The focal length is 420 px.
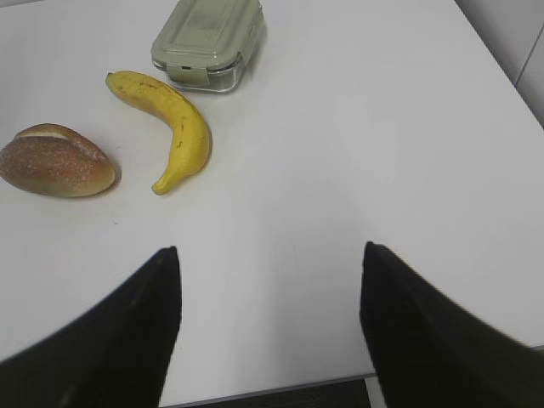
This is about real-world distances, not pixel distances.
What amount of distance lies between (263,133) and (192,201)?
10.6cm

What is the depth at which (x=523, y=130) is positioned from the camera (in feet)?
1.347

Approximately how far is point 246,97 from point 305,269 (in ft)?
0.719

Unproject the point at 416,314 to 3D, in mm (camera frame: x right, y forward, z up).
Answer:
(28, 83, -25)

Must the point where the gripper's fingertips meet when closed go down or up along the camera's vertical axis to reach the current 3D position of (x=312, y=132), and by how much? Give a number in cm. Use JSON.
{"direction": "up", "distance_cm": 8.4}

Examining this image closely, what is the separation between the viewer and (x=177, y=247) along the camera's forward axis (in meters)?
0.365

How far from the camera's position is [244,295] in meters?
0.334

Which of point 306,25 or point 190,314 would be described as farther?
point 306,25

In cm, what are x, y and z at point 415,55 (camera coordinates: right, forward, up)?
(16.4, 48.7, 15.4)

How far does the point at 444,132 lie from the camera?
1.369ft

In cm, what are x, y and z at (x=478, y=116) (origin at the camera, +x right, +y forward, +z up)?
(20.7, 42.5, 7.3)

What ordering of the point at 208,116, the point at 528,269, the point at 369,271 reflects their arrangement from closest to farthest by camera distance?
the point at 369,271 → the point at 528,269 → the point at 208,116

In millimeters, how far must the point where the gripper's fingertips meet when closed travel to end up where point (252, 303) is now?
220

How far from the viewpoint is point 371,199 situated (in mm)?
378

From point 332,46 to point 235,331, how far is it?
1.164 ft

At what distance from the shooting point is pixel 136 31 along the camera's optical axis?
1.839 feet

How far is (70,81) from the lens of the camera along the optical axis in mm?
512

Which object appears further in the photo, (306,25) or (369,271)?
(306,25)

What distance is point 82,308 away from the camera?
34.0cm

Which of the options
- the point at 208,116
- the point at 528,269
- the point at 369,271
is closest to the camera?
the point at 369,271

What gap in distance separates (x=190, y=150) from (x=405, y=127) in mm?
216

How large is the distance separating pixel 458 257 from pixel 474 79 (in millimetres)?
221

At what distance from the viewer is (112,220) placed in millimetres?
388

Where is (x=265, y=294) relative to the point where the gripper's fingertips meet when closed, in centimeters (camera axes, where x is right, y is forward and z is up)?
(-0.6, 21.2, -5.9)

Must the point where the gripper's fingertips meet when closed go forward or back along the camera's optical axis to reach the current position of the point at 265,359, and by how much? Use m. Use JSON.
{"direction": "forward", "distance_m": 0.184}
